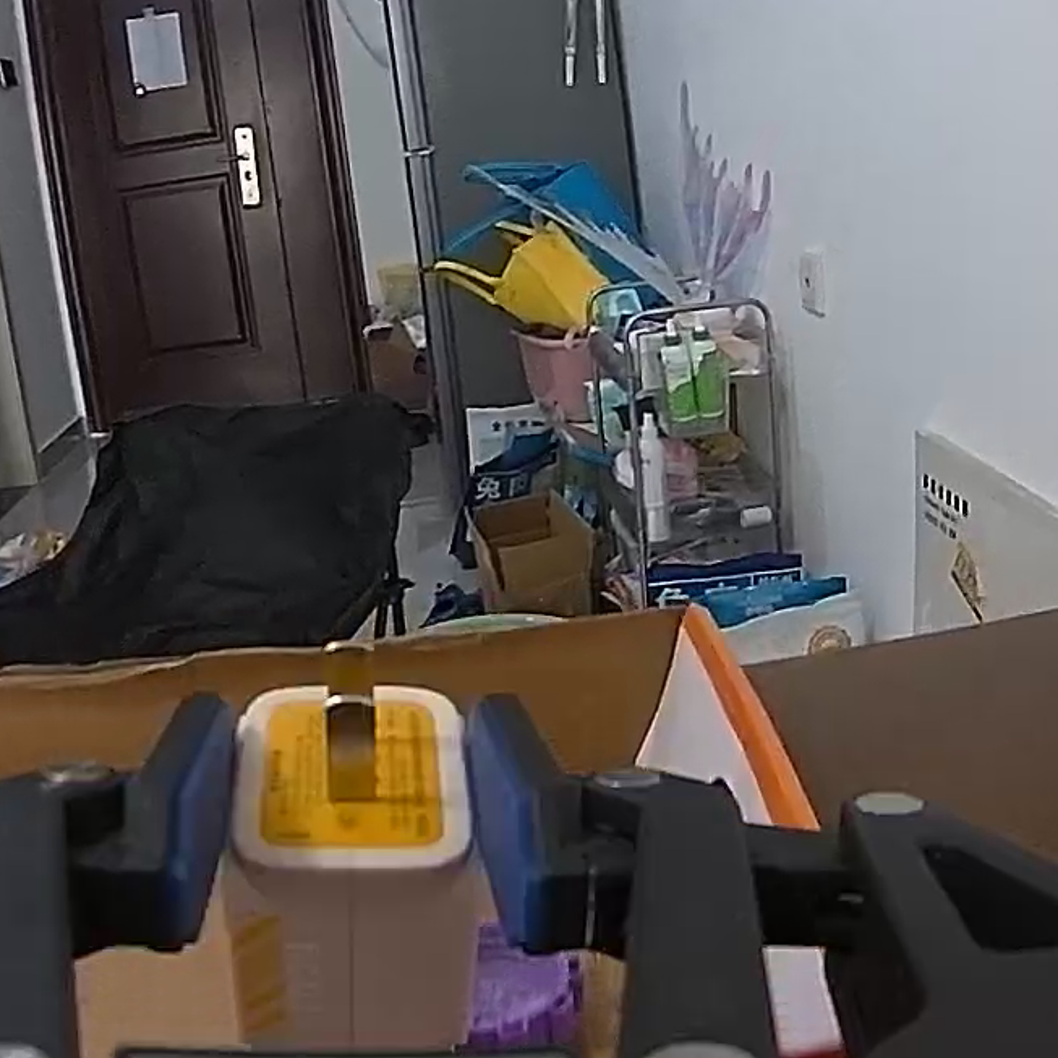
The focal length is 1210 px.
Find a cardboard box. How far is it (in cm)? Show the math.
Location: (532, 543)
Opposite edges: (482, 566), (594, 549)
Size in pixels = √((594 - 482)² + (566 - 549)²) = 113 px
Physical size ≈ 20.9 cm
Depth = focal length · physical size / size in pixels = 1210 · 20.9 / 113 = 223.8 cm
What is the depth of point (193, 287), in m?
4.655
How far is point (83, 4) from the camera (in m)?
4.425
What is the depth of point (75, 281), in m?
4.653
